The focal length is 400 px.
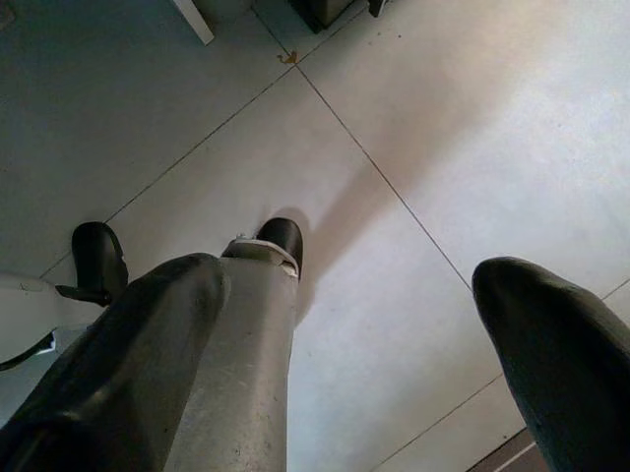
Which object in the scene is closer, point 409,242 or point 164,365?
point 164,365

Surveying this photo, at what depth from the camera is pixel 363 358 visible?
614 millimetres

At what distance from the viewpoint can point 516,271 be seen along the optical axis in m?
0.09

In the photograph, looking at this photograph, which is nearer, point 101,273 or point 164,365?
point 164,365

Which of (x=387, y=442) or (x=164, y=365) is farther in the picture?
(x=387, y=442)

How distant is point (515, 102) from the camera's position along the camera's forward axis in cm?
58.5

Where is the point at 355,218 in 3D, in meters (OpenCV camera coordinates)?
(0.060, -0.019, 0.598)

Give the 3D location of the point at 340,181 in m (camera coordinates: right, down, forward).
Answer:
(0.036, -0.074, 0.593)

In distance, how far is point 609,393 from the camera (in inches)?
2.36

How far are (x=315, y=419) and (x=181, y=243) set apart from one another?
1.123 feet

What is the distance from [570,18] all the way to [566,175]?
8.84 inches

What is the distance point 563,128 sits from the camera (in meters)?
0.59

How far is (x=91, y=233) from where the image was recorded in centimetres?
58.1

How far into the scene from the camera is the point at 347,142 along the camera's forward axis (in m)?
0.59

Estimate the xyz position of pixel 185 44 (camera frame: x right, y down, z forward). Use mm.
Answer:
(-188, -269, 573)

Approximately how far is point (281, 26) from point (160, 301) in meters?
0.59

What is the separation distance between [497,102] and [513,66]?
5.6 cm

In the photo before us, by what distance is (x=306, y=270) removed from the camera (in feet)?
1.98

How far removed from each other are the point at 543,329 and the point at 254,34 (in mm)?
599

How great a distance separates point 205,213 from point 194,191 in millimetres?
37

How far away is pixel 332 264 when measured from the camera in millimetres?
603
